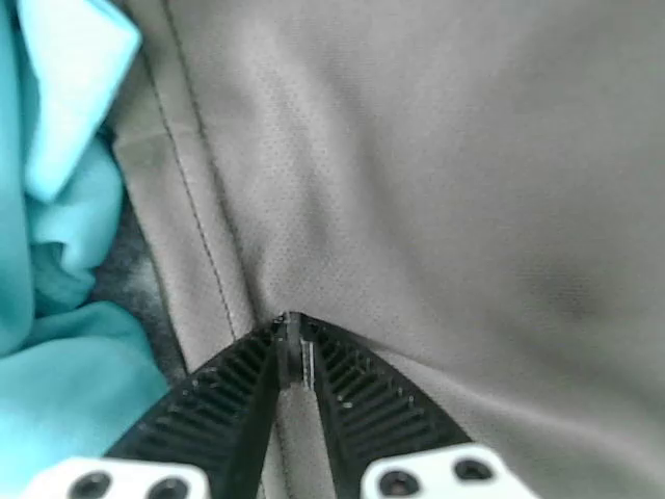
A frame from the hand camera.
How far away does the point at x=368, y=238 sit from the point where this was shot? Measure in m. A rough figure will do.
Approx. 0.12m

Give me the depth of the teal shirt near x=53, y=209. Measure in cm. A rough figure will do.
Approx. 9cm

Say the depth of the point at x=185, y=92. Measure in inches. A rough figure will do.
Approx. 4in

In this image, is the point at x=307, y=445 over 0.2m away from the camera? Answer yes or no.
No

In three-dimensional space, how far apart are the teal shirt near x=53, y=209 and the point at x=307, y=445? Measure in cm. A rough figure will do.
Approx. 9cm

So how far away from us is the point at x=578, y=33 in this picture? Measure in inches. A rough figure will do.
Approx. 4in

